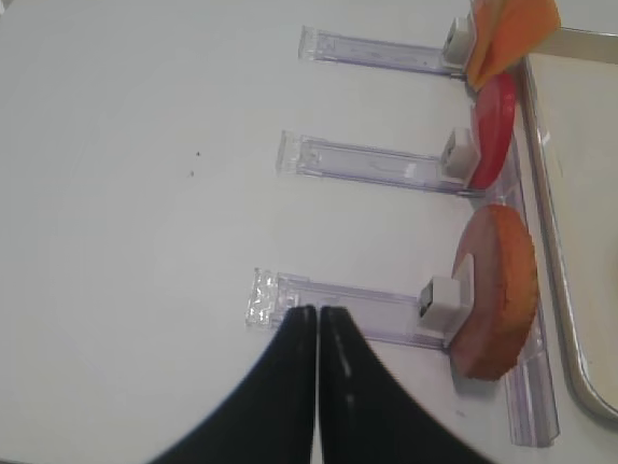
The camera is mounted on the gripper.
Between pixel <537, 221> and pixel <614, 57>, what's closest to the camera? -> pixel <537, 221>
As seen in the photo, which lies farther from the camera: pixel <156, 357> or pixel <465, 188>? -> pixel <465, 188>
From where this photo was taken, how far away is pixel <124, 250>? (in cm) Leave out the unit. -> 37.5
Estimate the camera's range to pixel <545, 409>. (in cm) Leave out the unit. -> 30.6
